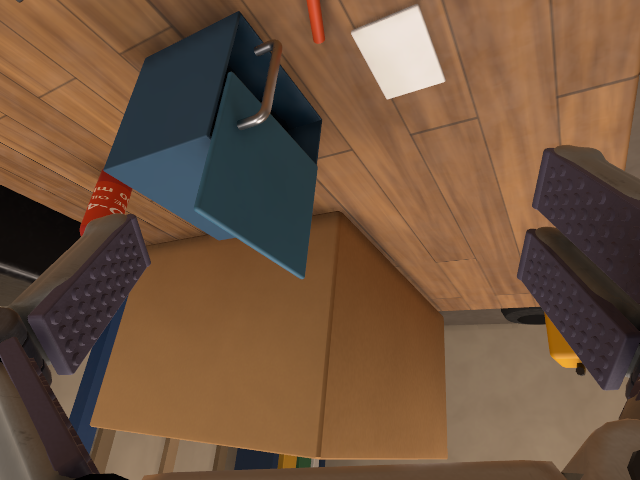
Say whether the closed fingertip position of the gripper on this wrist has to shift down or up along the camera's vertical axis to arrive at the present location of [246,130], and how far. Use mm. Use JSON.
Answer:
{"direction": "up", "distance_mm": 127}

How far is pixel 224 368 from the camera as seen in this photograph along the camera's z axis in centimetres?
94.5

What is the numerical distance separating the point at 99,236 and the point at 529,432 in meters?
4.952

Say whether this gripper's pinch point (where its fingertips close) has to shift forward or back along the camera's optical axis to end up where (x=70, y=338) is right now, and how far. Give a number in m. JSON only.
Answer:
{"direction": "back", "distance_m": 0.035}

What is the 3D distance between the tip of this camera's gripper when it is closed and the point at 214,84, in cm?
41.1

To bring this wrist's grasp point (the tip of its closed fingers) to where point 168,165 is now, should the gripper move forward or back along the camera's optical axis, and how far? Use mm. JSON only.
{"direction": "forward", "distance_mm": 373}

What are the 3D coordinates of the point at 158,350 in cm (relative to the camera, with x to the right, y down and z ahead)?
(-41.7, 28.6, 107.4)

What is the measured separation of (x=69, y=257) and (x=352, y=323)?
0.873 m

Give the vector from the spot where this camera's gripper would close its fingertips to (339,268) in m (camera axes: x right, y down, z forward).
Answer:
(0.039, 0.067, 0.795)

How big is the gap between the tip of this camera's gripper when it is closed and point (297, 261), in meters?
0.429

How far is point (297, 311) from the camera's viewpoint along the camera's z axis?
35.84 inches

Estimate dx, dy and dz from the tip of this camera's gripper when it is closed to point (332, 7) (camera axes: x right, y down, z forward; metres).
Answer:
(0.011, -0.283, 0.382)

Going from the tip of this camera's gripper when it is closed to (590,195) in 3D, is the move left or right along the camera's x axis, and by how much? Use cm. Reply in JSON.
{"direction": "right", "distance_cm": 5.9}

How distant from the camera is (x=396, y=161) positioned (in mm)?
783

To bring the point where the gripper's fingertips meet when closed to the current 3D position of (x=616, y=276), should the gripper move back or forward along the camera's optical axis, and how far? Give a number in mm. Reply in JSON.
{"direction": "back", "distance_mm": 39}

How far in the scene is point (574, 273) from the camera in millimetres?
109

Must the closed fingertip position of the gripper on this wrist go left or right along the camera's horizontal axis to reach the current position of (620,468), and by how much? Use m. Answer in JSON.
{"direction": "right", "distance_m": 0.024}

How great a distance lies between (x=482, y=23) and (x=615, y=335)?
1.729ft

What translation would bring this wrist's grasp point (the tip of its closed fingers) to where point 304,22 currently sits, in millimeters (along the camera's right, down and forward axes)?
(-24, -276, 404)

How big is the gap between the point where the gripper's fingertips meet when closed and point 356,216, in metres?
0.870
